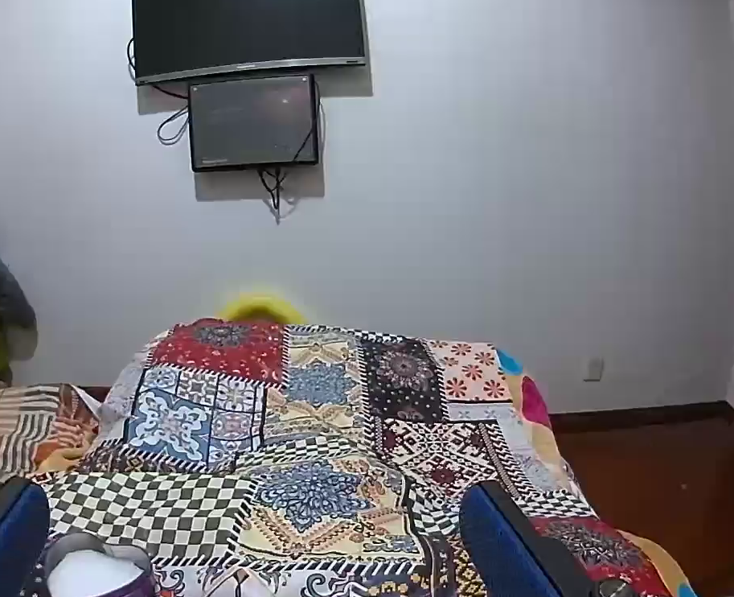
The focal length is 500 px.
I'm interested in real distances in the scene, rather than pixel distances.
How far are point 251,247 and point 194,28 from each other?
29.63 inches

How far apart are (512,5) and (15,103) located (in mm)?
1787

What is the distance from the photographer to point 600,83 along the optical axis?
153.6 cm

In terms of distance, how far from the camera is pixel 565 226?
5.411 feet

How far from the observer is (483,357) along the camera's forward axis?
954 mm

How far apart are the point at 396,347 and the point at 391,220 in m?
0.712

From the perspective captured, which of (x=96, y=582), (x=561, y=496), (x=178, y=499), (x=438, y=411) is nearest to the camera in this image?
(x=96, y=582)

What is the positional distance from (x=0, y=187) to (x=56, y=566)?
166.8cm

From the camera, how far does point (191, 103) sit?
54.82 inches

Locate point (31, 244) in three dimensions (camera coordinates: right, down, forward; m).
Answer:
(-1.192, -0.224, 1.500)

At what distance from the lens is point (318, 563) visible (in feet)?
1.241

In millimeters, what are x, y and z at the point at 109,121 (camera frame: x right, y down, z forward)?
(-828, -622, 1443)

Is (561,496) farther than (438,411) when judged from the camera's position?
No

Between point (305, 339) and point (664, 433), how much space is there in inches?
68.28

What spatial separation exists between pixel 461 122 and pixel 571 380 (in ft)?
3.325

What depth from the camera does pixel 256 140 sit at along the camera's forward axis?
143.6cm

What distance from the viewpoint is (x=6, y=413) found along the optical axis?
0.946 meters

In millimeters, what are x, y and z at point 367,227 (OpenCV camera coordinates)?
(4, -229, 1603)

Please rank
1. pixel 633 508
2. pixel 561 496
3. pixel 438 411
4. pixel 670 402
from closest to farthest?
1. pixel 561 496
2. pixel 438 411
3. pixel 633 508
4. pixel 670 402

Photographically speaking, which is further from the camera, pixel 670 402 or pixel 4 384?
pixel 670 402

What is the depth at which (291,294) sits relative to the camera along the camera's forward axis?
5.385 ft

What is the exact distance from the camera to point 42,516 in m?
0.086

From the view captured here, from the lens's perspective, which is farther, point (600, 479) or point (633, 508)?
point (600, 479)
